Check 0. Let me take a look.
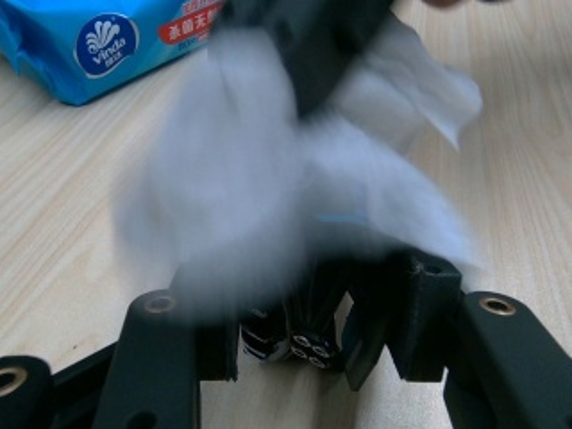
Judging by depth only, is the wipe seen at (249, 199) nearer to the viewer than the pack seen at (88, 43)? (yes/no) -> Yes
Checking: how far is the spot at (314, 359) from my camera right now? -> Approximately 10.4 centimetres
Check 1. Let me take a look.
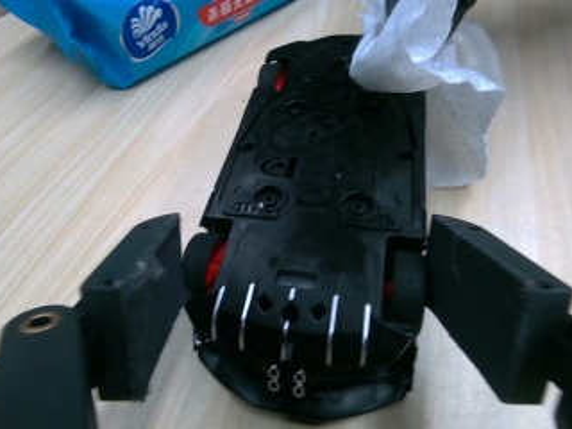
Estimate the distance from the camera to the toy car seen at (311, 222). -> Approximately 9.4 centimetres
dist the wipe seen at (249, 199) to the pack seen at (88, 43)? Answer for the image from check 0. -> Approximately 18.1 centimetres
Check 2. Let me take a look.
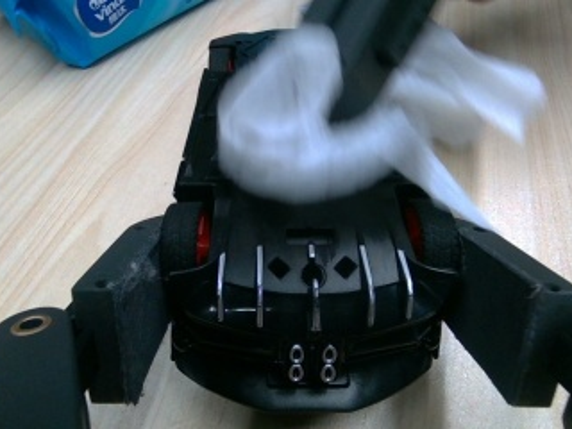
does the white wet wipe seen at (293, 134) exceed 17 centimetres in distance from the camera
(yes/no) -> No
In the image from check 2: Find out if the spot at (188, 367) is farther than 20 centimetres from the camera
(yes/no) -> No
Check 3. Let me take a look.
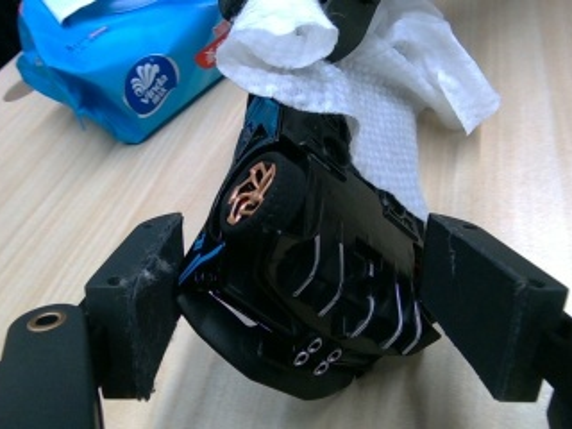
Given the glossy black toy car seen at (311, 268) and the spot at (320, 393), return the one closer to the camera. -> The glossy black toy car seen at (311, 268)
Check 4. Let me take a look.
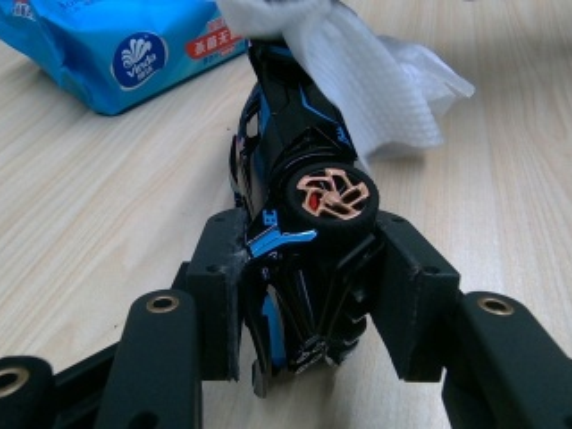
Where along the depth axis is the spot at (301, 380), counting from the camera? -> Approximately 12.5 centimetres
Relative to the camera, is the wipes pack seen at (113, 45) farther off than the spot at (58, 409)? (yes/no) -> Yes
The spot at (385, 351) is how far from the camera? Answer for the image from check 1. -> Approximately 8.1 centimetres
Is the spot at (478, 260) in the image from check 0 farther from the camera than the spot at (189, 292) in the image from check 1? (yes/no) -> Yes
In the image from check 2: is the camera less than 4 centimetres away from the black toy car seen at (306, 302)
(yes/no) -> No
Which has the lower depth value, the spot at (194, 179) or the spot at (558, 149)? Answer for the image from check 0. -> The spot at (194, 179)
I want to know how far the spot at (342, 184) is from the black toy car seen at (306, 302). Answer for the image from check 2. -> Approximately 2.6 centimetres
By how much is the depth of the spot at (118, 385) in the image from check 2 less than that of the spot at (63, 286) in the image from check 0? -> 7.6 centimetres
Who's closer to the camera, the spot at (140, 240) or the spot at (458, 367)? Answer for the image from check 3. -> The spot at (140, 240)
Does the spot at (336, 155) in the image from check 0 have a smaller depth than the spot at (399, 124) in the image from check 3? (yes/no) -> Yes
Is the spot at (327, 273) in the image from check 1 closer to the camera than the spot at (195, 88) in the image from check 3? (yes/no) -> Yes
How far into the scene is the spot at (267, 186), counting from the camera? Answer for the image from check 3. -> Approximately 7.3 centimetres
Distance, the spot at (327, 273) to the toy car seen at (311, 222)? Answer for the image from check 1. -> Approximately 1.4 centimetres
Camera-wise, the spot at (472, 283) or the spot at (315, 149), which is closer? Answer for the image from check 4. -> The spot at (315, 149)
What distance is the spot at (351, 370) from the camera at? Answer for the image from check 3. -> Approximately 10.5 centimetres
